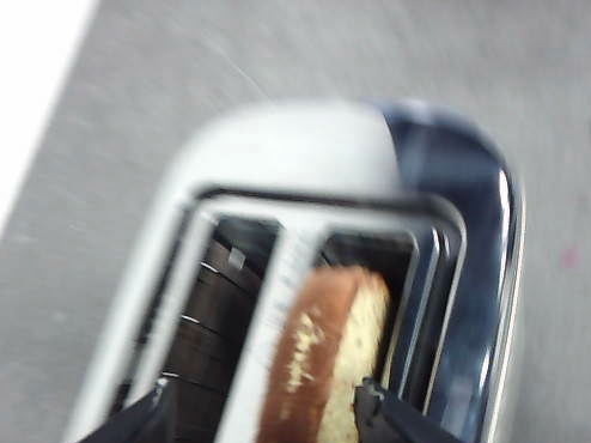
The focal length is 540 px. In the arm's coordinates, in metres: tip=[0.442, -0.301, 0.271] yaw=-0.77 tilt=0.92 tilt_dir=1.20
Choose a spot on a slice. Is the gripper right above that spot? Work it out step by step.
Slice: pixel (312, 407)
Going straight down, the gripper lands at: (305, 417)
Offset right in the picture: about 0.001 m
Offset up in the picture: about 0.003 m
Picture right, in the arm's axes = (cos(yaw), sin(yaw)) = (cos(-0.77), sin(-0.77)) = (0.718, -0.696)
Picture up, in the arm's axes = (-sin(yaw), cos(yaw)) = (0.696, 0.718)
Move = offset right * picture right + offset up * picture up = 0.001 * (0.718, -0.696) + 0.003 * (0.696, 0.718) = (0.003, 0.001) m
Goal = tip + move = (0.442, -0.301) + (0.003, 0.001) = (0.445, -0.300) m
Distance to move = sqrt(0.003^2 + 0.001^2) = 0.003 m
Lined up (within 0.02 m)? 0.003 < 0.02, so yes
